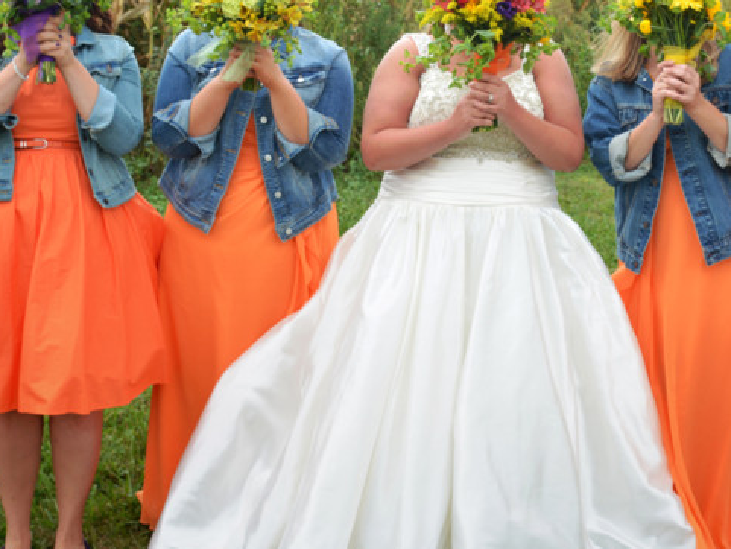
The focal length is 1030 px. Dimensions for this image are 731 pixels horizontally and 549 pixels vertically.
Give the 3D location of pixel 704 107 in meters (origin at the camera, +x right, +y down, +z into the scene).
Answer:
(1.14, -0.56, 3.41)

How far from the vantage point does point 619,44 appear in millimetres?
3681

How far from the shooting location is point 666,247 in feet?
12.1

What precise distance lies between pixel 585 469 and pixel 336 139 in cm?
147

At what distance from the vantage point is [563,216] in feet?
11.8

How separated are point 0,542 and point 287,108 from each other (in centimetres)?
205

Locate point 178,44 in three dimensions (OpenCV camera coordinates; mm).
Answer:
(-697, -860, 3901)

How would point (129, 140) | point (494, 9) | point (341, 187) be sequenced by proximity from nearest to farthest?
point (494, 9) → point (129, 140) → point (341, 187)

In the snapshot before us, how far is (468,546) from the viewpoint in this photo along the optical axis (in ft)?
10.2

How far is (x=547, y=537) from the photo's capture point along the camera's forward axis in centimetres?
319

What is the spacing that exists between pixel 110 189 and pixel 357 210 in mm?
5499

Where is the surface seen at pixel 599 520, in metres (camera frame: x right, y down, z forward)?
(0.76, 0.80, 3.34)

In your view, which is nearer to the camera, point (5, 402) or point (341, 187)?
point (5, 402)

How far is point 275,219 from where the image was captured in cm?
379

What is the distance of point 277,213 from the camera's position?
12.4 ft

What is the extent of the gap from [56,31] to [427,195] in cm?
132

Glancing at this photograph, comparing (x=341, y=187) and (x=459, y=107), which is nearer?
(x=459, y=107)

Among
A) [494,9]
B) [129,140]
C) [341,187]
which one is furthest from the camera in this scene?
[341,187]

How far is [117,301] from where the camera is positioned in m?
3.60

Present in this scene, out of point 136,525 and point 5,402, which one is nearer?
point 5,402

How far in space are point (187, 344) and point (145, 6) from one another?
5.98m

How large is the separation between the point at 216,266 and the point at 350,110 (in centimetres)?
78

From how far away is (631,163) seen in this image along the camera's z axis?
3593 mm
